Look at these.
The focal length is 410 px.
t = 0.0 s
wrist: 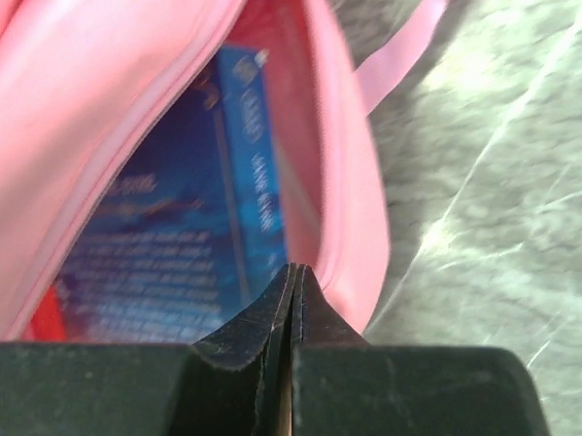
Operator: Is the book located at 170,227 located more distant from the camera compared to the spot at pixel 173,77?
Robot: Yep
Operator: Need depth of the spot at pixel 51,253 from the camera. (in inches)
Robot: 4.5 in
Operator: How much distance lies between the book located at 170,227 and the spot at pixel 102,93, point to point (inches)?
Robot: 2.9 in
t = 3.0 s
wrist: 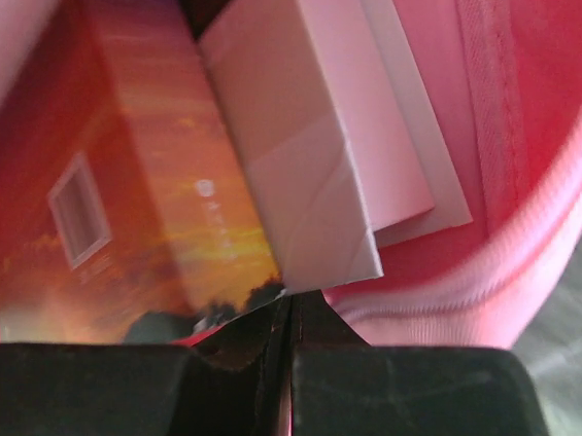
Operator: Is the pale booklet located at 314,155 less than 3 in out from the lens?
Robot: Nope
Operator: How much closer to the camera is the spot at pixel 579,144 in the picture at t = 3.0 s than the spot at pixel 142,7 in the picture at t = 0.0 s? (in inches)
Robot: 0.8 in
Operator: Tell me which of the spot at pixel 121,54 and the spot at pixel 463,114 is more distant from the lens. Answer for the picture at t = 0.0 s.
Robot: The spot at pixel 463,114
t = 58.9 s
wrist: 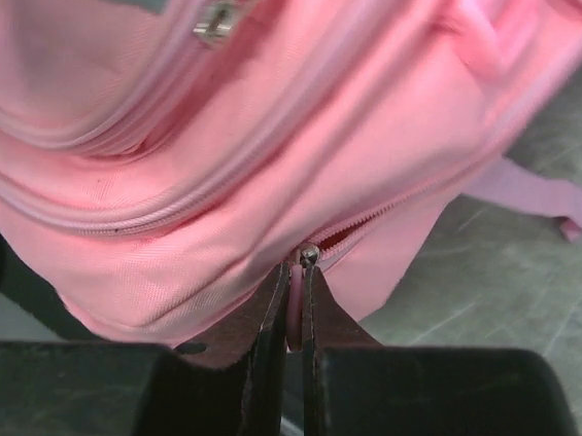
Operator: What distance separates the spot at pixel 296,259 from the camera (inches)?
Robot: 5.6 in
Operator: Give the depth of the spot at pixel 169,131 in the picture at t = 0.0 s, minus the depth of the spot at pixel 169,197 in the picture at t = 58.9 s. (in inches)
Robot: 1.2 in
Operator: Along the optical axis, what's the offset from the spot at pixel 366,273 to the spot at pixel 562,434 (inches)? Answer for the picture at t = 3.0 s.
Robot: 1.8 in
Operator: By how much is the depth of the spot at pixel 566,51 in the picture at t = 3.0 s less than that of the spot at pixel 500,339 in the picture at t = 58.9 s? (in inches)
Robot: 6.9 in
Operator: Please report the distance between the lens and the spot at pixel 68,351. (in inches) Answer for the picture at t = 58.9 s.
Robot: 1.4 in
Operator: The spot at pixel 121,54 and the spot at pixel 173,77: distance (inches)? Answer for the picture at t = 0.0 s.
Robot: 0.6 in
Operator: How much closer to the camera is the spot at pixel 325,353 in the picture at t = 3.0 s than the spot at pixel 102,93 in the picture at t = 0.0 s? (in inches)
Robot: 3.2 in
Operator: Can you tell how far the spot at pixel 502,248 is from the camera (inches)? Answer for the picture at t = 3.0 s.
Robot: 4.1 in
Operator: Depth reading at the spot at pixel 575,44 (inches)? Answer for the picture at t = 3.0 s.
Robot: 4.0 in
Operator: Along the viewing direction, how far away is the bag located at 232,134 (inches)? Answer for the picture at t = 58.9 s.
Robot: 4.8 in
